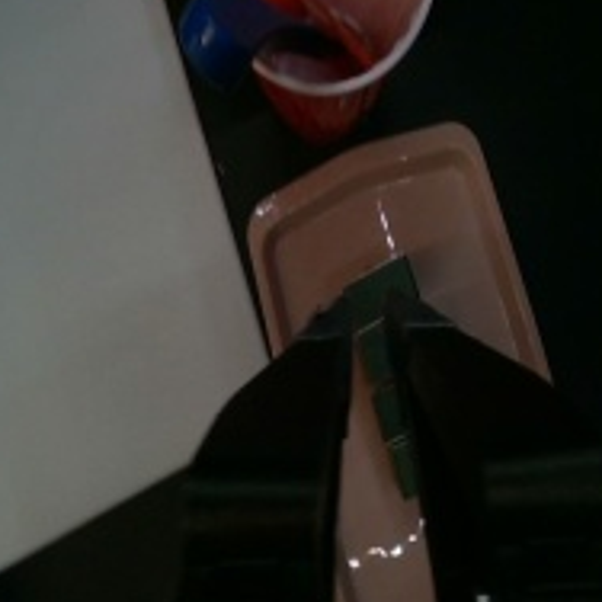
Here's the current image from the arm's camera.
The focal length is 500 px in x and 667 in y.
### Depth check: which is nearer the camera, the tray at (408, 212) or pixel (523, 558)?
pixel (523, 558)

